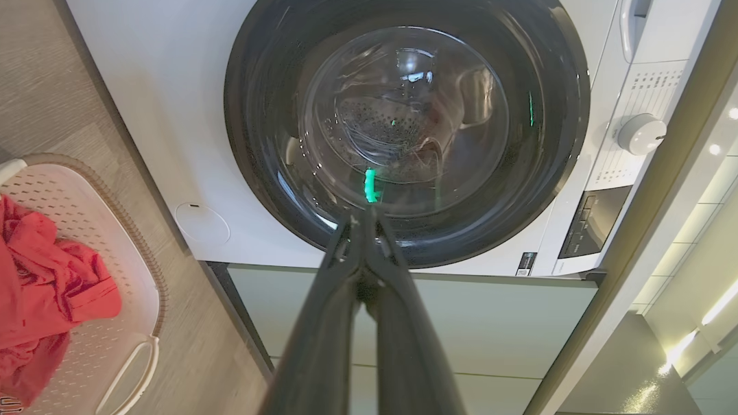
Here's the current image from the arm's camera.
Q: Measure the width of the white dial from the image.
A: Approximately 49 millimetres.
